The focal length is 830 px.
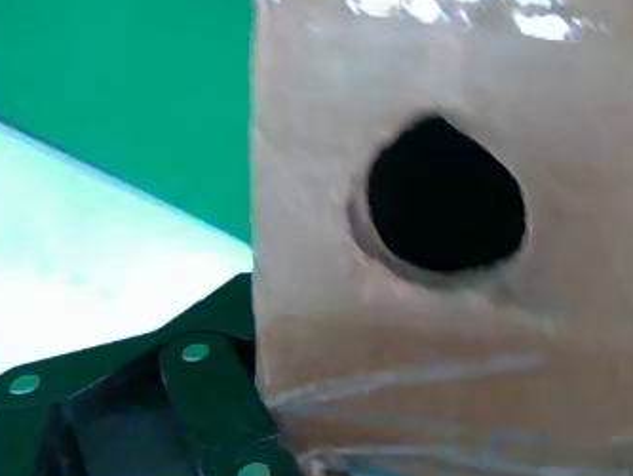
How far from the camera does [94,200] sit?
1.404 ft

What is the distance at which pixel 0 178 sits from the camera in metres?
0.43

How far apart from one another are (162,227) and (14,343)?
122mm

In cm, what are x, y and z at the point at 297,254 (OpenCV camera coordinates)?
(-0.2, 0.2, 10.0)

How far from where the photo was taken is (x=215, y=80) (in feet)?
1.23

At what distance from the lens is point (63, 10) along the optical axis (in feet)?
1.25

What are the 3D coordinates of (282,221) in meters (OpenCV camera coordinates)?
(-0.004, -0.002, 0.098)

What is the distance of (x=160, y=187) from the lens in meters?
0.42

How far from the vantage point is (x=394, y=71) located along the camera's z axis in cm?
8.7

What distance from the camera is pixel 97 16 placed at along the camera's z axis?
377mm

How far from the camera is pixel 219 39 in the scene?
1.198 ft

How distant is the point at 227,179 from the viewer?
40.2 centimetres

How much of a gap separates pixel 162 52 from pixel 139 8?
0.02 metres

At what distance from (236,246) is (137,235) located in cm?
5.1

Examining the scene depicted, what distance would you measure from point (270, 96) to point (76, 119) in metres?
0.34

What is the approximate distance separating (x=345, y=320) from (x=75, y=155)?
34.4 cm

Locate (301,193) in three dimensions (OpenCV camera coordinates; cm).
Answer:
(-0.1, -0.5, 9.6)
